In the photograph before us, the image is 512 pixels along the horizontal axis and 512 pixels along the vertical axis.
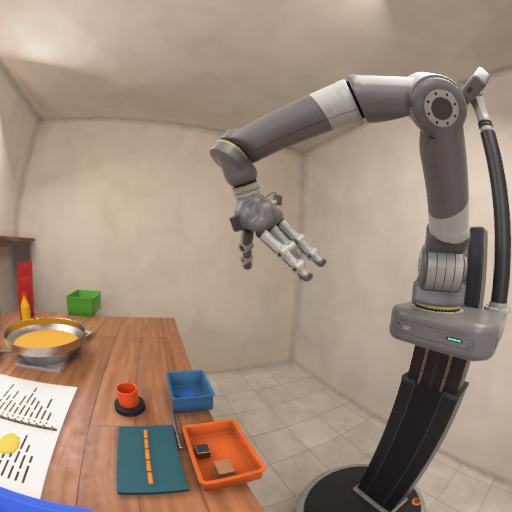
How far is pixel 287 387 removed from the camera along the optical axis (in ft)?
6.695

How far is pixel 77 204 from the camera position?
165.1 cm

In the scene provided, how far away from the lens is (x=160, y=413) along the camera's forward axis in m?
0.574

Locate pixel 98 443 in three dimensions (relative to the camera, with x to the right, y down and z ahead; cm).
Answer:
(-41.1, 48.9, 36.8)

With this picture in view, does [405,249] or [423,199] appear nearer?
[423,199]

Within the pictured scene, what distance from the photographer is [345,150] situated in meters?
1.993

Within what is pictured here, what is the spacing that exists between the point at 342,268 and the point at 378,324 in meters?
0.623

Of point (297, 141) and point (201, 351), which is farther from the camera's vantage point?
point (201, 351)

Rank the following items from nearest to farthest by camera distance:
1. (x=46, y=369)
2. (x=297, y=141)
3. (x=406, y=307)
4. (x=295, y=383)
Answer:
(x=297, y=141), (x=406, y=307), (x=46, y=369), (x=295, y=383)

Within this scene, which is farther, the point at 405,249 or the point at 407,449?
the point at 405,249

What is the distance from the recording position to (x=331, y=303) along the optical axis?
213.4 cm

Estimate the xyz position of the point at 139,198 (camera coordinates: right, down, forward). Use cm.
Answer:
(-106.1, -52.4, 190.4)

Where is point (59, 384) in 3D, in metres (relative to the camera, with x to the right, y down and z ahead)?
(-0.720, 0.471, 0.546)

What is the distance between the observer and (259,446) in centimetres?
121.3

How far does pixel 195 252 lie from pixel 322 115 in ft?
6.446

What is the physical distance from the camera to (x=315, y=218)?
2.423 metres

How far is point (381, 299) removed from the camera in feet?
5.286

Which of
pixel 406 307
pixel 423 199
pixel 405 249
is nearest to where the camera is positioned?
pixel 406 307

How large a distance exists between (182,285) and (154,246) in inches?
17.60

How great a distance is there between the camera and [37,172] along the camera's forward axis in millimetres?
1427

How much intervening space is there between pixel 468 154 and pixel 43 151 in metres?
3.450

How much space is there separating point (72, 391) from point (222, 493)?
1.994 ft

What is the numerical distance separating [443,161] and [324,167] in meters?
2.207
